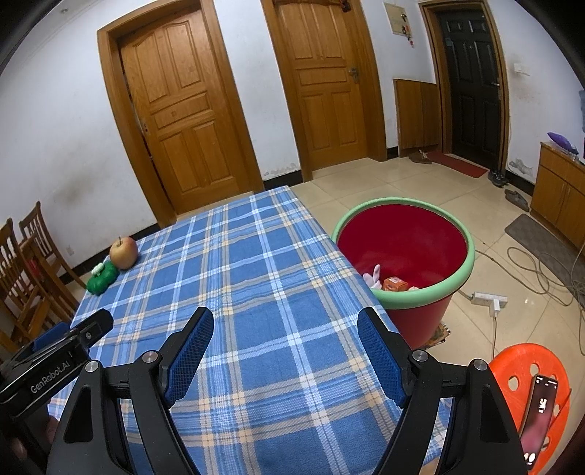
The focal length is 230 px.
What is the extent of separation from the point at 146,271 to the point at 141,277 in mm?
17

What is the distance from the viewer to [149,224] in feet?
5.655

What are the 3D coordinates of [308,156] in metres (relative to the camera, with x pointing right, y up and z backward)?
(0.184, 0.832, -1.898)

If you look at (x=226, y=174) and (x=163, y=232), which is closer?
(x=163, y=232)

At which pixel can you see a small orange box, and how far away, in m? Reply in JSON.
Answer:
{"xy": [395, 283], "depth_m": 0.483}

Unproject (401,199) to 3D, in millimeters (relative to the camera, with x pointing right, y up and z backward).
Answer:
(223, 100, -397)

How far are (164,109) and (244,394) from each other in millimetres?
2122

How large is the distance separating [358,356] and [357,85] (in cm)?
245.2

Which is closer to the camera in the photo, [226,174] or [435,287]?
[435,287]

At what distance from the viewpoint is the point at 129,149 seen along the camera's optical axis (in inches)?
52.02

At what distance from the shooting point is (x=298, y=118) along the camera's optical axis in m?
1.656

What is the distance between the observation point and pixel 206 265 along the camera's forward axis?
0.350 meters

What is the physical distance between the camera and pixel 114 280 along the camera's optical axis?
1.243ft

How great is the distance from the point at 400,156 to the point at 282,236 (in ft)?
7.831

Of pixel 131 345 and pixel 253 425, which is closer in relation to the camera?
pixel 253 425

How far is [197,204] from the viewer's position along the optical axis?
6.658 feet

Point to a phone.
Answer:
(540, 413)

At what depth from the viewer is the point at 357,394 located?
0.157 m

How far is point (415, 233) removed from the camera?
0.416 m
